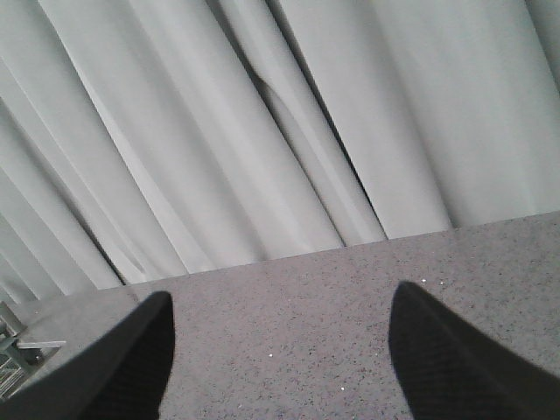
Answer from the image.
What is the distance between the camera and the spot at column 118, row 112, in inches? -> 28.9 in
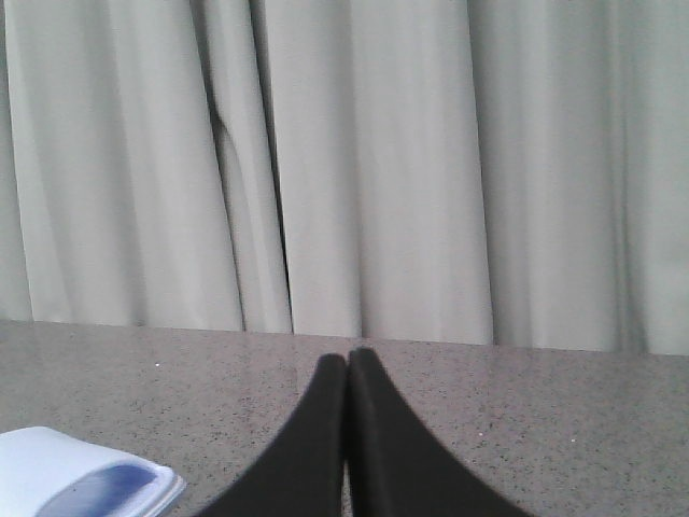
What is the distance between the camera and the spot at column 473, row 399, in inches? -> 20.3 in
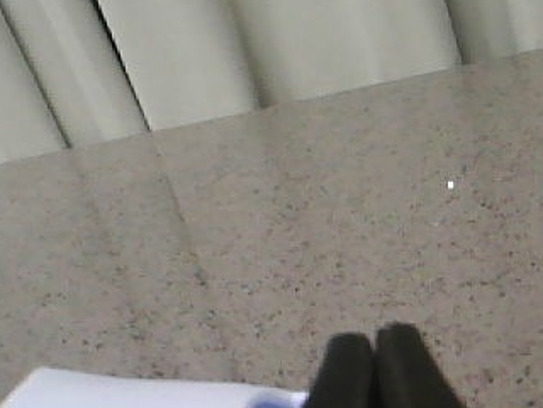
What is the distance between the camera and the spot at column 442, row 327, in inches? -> 13.3 in
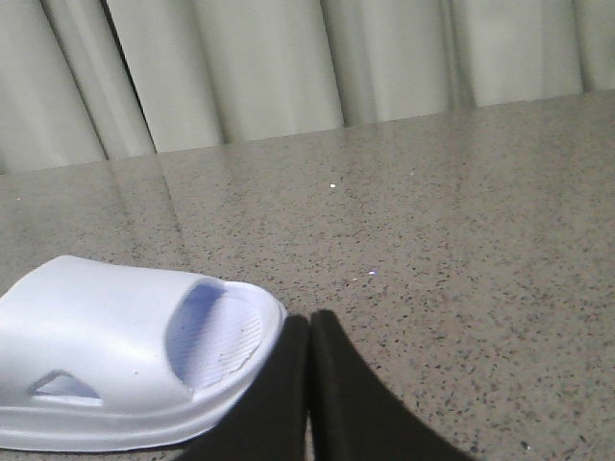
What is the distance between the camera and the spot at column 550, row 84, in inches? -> 22.6 in
